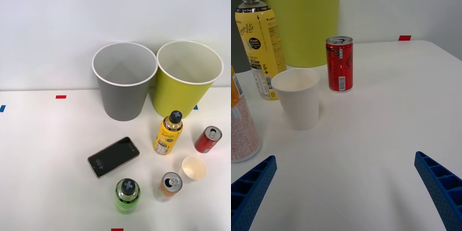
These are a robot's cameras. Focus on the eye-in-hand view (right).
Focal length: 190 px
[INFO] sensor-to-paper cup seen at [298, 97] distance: 10.3 in.
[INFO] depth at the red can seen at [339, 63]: 13.8 in.
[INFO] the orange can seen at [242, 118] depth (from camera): 9.0 in.
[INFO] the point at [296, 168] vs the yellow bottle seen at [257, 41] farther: The yellow bottle seen at [257, 41].
